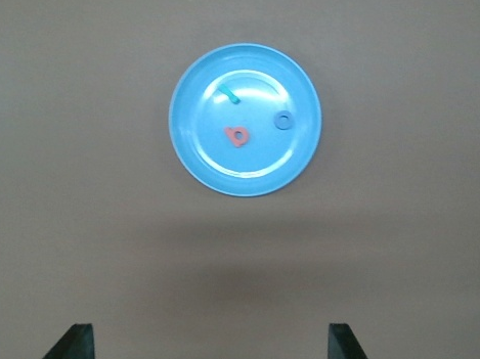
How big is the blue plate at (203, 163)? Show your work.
True size ≈ 19.9 cm
Edge pixels: (245, 43), (245, 196)
Size in the image = 196 − 43 = 153 px
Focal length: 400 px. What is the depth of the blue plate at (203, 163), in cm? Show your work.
Distance from the camera = focal length × true size / size in the image = 400 × 19.9 / 153 = 52.0 cm
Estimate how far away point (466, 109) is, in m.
0.52
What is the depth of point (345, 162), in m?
0.54
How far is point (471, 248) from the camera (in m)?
0.54
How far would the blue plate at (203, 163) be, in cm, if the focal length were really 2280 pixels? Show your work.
Distance from the camera = focal length × true size / size in the image = 2280 × 19.9 / 153 = 296.5 cm
